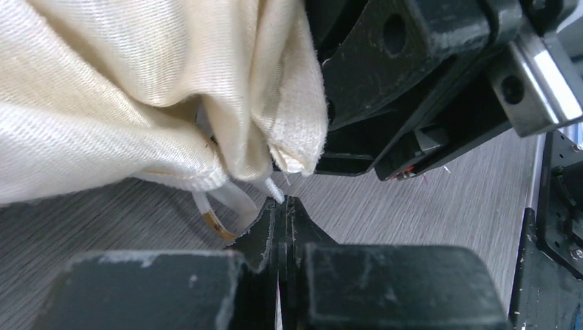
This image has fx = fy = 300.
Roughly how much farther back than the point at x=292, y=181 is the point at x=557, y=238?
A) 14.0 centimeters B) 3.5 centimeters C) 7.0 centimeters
C) 7.0 centimeters
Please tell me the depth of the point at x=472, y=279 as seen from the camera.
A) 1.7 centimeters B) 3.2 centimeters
B) 3.2 centimeters
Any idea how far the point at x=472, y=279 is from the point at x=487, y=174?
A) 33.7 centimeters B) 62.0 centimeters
A) 33.7 centimeters
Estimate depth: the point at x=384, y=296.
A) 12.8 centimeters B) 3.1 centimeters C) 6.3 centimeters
B) 3.1 centimeters
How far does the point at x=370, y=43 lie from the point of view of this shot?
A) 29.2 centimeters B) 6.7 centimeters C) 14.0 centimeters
B) 6.7 centimeters
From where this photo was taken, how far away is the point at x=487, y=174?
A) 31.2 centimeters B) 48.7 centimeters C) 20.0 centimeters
A) 31.2 centimeters
